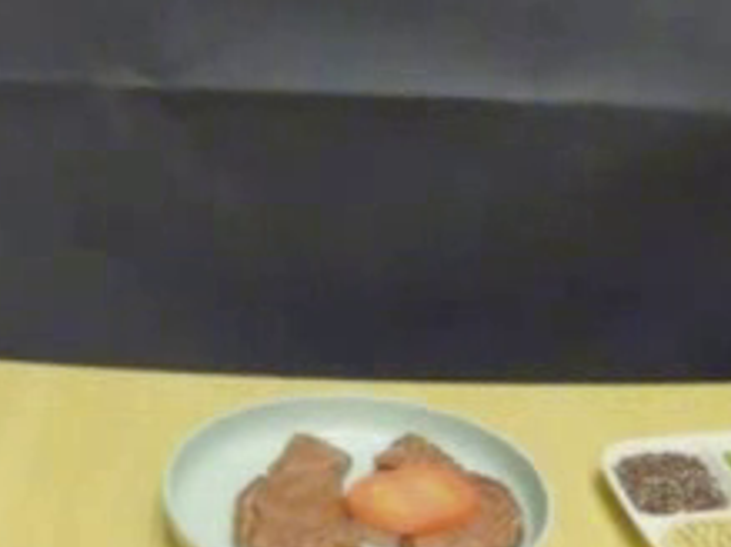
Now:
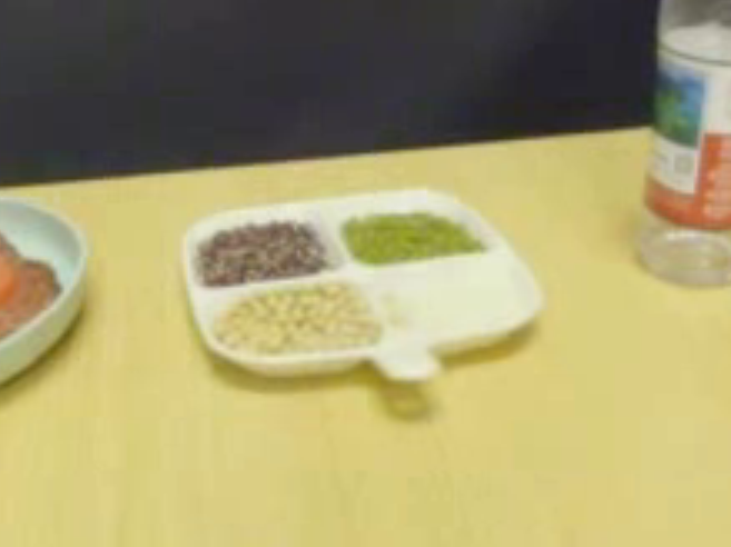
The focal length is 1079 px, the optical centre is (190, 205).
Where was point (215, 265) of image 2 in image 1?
[640, 491]
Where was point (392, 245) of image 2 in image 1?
out of view
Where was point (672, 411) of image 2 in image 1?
out of view
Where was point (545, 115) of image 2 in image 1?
out of view
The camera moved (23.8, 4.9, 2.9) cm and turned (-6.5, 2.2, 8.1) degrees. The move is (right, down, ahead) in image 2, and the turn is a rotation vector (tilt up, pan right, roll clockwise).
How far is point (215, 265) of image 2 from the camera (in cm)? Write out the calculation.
Match in image 1: (640, 491)
Lens distortion: too large to triangulate
Depth ≈ 56.5 cm
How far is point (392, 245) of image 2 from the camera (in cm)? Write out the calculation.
Match in image 1: out of view, so can't triangulate
Depth ≈ 56.5 cm
